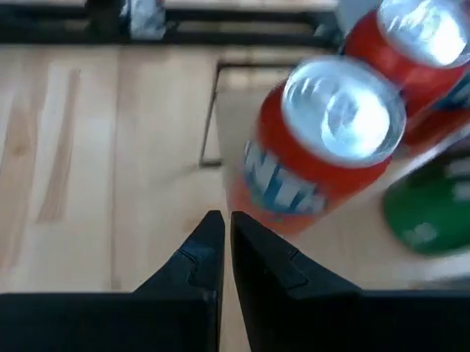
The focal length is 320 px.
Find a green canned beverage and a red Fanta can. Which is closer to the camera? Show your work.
Green canned beverage: at (451, 204), depth ≈ 18.5 cm
Red Fanta can: at (329, 130), depth ≈ 13.2 cm
Depths: 13.2 < 18.5
Closer to the camera: red Fanta can
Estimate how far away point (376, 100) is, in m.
0.143
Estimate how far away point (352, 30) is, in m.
0.179
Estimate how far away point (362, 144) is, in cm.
13.0
